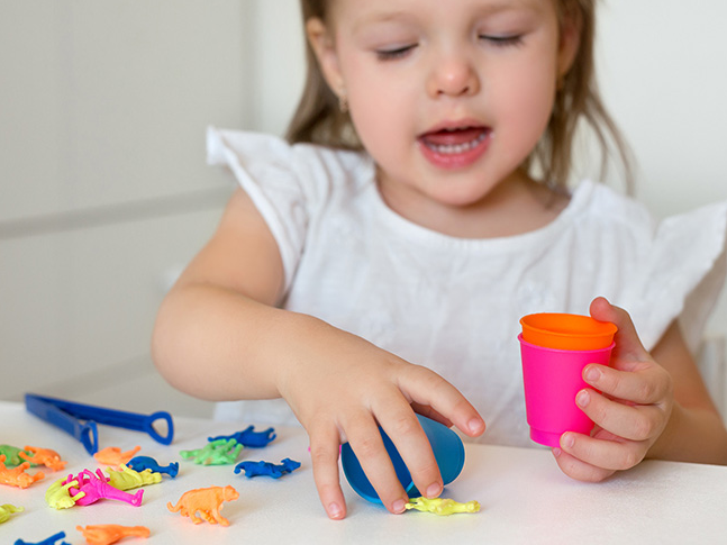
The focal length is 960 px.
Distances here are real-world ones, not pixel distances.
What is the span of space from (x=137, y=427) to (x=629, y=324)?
0.38 m

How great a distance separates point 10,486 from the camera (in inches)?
24.0

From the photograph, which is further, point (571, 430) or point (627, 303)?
point (627, 303)

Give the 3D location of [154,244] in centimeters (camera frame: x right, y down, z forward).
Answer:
(-45, -6, 208)

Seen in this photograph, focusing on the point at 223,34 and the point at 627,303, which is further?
the point at 223,34

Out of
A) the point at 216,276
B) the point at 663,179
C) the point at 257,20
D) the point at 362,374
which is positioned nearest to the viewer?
the point at 362,374

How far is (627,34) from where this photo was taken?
1965 millimetres

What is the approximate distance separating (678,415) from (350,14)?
1.83 feet

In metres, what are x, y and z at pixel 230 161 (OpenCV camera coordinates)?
(-0.16, -0.13, 1.13)

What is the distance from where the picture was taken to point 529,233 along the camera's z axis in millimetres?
1205

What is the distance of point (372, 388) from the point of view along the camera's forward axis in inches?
23.9

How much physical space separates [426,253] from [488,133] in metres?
0.17

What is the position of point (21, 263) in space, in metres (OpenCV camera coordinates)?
(-0.62, -0.02, 1.73)

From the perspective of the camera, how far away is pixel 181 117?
6.95 feet

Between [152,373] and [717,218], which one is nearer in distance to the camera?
[717,218]

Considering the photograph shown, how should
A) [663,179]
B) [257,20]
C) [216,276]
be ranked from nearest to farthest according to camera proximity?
[216,276] < [663,179] < [257,20]

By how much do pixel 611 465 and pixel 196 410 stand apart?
5.65 ft

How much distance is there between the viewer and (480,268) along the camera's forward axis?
3.85 feet

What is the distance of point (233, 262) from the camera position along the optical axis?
1.04 m

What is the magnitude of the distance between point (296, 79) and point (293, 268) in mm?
1273

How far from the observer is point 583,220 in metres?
1.24

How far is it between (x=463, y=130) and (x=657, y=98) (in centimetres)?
102

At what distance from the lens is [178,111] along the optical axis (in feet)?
6.91
